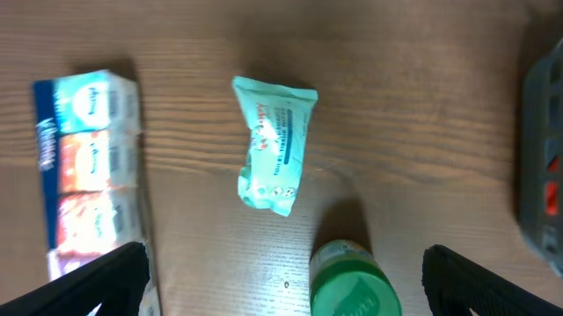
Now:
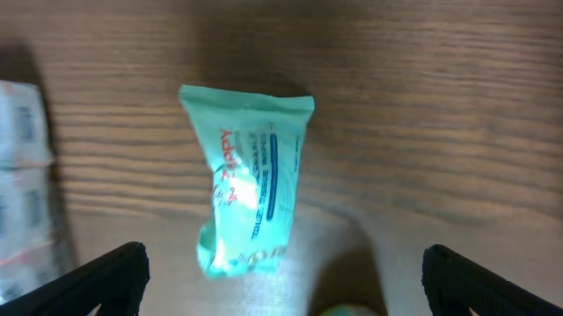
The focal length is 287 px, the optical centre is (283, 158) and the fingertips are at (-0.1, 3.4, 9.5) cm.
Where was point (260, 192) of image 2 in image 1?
[280, 144]
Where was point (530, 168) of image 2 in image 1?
[472, 142]
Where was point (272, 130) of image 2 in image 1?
[289, 107]
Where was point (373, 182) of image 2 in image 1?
[358, 149]
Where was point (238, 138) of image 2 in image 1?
[268, 109]
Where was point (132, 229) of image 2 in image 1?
[189, 181]
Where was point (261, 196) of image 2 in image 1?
[281, 147]
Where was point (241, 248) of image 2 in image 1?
[267, 181]
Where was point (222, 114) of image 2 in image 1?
[258, 95]
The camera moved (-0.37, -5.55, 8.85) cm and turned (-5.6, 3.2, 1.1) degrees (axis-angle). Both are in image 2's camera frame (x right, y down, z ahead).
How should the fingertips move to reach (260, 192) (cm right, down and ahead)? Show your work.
In image 1: (280, 144)
Lens distortion: small
With the camera's turn undone = (280, 144) rotated by (5.6, -3.2, -1.1) degrees = (263, 116)
Shift in y = 116 − 192 = -76 px
Pixels from centre = 116 − 158 = -42 px
Depth = (focal length × move down − pixels from centre × move ahead) ÷ shift = (287 × (-5.55) − (-42) × 8.85) ÷ (-76) = (-1592.85 − (-371.7)) ÷ (-76) = -1221.15 ÷ (-76) = 16.1 cm
Right of the camera = (x − centre x) × depth ÷ focal length = (260 − 283) × 16.1 ÷ 287 = -1.3 cm
Down from the camera = (y − centre y) × depth ÷ focal length = (192 − 158) × 16.1 ÷ 287 = 1.9 cm
From the fingertips = (right, down, depth) − fingertips = (-1.3, 1.9, 16.1) − (-0.1, 3.4, 9.5) = (-1.2, -1.5, 6.6) cm
Between the fingers? no
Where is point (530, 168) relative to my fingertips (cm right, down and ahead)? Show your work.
In image 1: (472, 142)
Lens distortion: small
With the camera's turn undone = (472, 142) rotated by (5.6, -3.2, -1.1) degrees = (451, 111)
Shift in x = 451 − 530 = -79 px
Pixels from centre = 451 − 283 = 168 px
Depth = (focal length × move right − pixels from centre × move ahead) ÷ shift = (287 × (-0.37) − 168 × 8.85) ÷ (-79) = (-106.19 − 1486.8) ÷ (-79) = -1592.99 ÷ (-79) = 20.2 cm
Right of the camera ≈ 17.7 cm
Down from the camera ≈ 0.8 cm
From the fingertips = (right, down, depth) − fingertips = (17.7, 0.8, 20.2) − (-0.1, 3.4, 9.5) = (17.8, -2.6, 10.7) cm
Between the fingers? no
